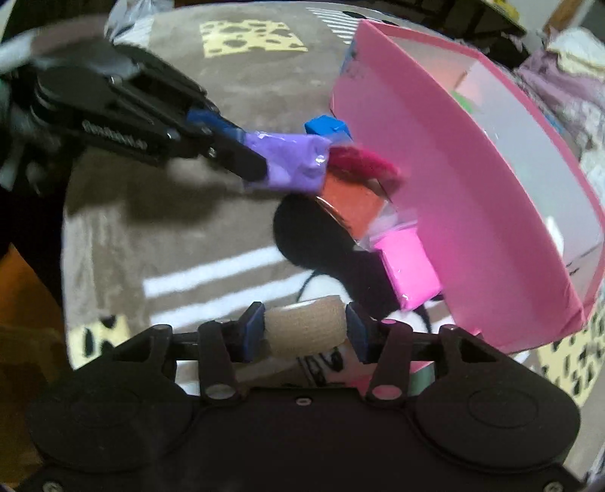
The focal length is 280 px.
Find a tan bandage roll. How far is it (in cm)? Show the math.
Pixel: (309, 327)
Opposite edges: (266, 337), (345, 319)
Size in the image = sqrt((345 - 266)**2 + (337 - 319)**2) = 81 px
True size ~ 3.8 cm
Distance = focal length * true size / size in the image = 280 * 3.8 / 81 = 13.1 cm
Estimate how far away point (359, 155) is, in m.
0.20
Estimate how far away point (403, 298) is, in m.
0.18
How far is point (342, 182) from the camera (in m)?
0.21
